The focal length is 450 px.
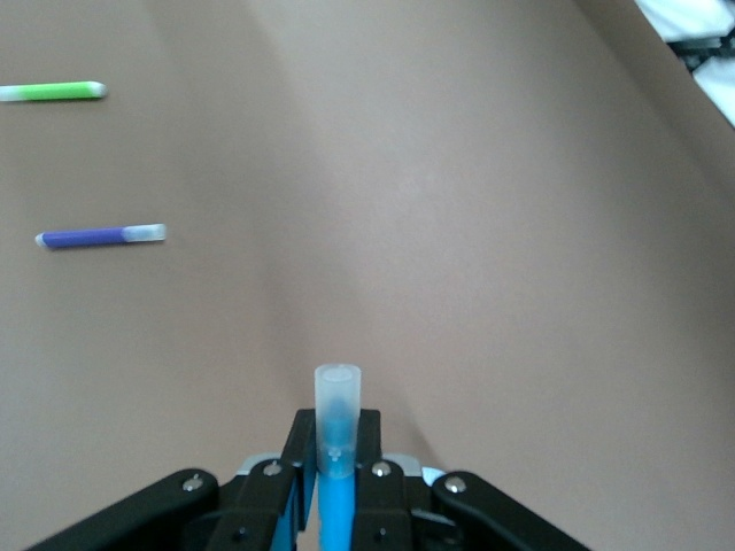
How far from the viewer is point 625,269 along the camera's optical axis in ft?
1.132

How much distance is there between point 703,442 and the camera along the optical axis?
12.21 inches

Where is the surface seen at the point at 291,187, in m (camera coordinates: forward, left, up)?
(0.411, 0.073, 0.083)

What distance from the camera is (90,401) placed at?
396mm

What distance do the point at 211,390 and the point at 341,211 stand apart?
192 mm

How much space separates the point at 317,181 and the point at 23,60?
0.396 m

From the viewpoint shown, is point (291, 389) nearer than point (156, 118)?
Yes

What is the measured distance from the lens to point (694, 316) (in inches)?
12.96

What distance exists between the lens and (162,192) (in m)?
0.433

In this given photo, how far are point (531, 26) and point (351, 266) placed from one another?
277 mm

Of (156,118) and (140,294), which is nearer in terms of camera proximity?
(140,294)

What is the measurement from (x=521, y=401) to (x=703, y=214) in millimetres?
205

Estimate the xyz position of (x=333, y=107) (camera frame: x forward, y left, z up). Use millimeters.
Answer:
(422, 35, 162)

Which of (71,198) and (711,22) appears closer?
(711,22)

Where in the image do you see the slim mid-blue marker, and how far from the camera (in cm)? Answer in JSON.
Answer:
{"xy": [335, 483], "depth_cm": 14.5}

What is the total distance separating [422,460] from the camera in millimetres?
339

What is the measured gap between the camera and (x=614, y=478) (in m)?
0.314

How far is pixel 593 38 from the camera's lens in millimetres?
394
